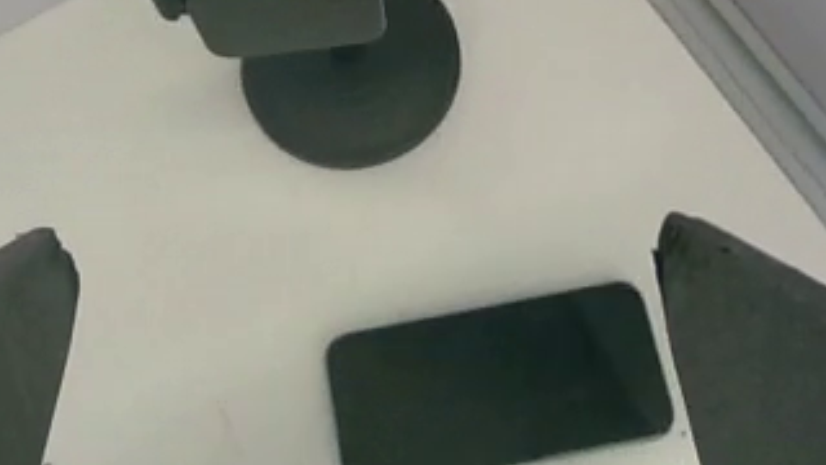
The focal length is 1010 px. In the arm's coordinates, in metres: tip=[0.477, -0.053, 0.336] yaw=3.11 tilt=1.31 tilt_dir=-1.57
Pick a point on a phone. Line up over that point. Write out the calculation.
Phone: pixel (545, 375)
Spot straight below the gripper: (469, 462)
Error right in the picture: about 0.035 m
Error up in the picture: about 0.036 m
Picture right, in the arm's axes = (cos(yaw), sin(yaw)) = (cos(3.11), sin(3.11)) = (-1.000, 0.032)
Picture up, in the arm's axes = (-sin(yaw), cos(yaw)) = (-0.032, -1.000)
Move = error right * picture right + error up * picture up = 0.035 * (-1.000, 0.032) + 0.036 * (-0.032, -1.000) = (-0.036, -0.035) m
Target = tip + move = (0.477, -0.053) + (-0.036, -0.035) = (0.441, -0.088) m
Distance to move = sqrt((-0.036)^2 + (-0.035)^2) = 0.050 m
Lined up already (within 0.02 m)? 0.050 >= 0.02, so no
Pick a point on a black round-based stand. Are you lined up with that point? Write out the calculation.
Black round-based stand: pixel (347, 109)
Spot straight below the gripper: (469, 462)
Error right in the picture: about -0.053 m
Error up in the picture: about 0.164 m
Picture right, in the arm's axes = (cos(yaw), sin(yaw)) = (cos(3.11), sin(3.11)) = (-1.000, 0.032)
Picture up, in the arm's axes = (-sin(yaw), cos(yaw)) = (-0.032, -1.000)
Move = error right * picture right + error up * picture up = -0.053 * (-1.000, 0.032) + 0.164 * (-0.032, -1.000) = (0.048, -0.166) m
Target = tip + move = (0.477, -0.053) + (0.048, -0.166) = (0.525, -0.219) m
Distance to move = sqrt(0.048^2 + (-0.166)^2) = 0.173 m
Lined up (within 0.02 m)? 0.173 >= 0.02, so no
